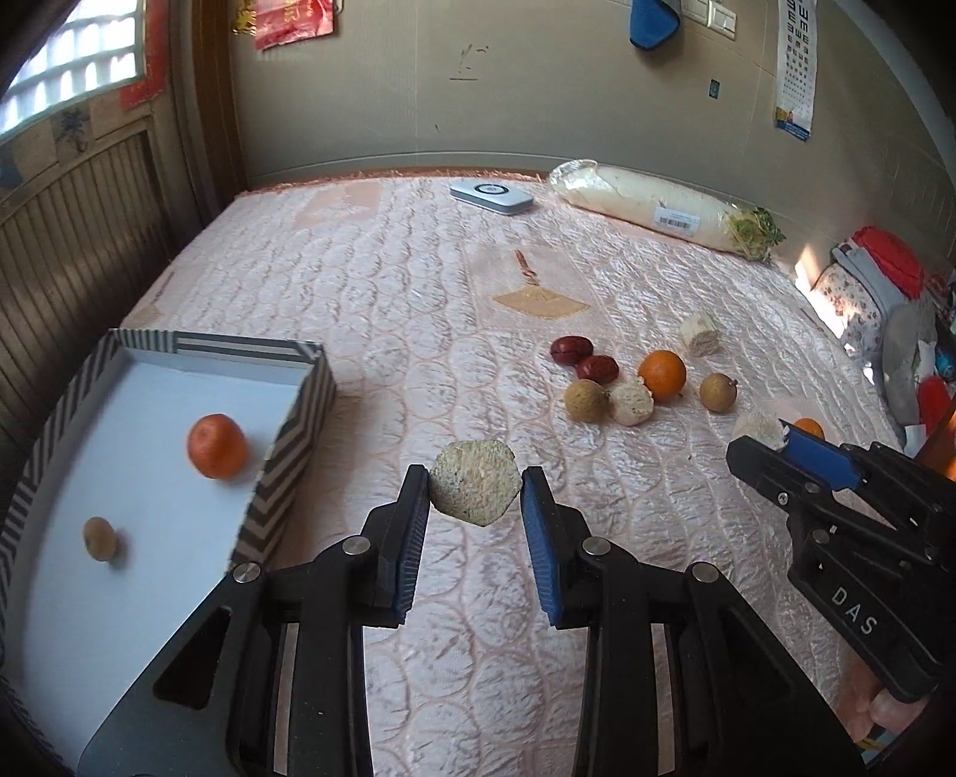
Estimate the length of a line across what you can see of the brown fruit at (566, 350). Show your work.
True size: about 2.8 cm
Endpoints: (550, 350), (593, 350)
Apparent size = 593 - 550 = 43 px
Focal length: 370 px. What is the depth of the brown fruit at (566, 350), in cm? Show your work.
Depth = focal length * true size / apparent size = 370 * 2.8 / 43 = 24.1 cm
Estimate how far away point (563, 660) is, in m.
0.12
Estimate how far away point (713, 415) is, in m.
0.21
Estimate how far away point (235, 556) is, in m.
0.11
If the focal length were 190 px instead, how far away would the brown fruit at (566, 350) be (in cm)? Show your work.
Depth = focal length * true size / apparent size = 190 * 2.8 / 43 = 12.4 cm
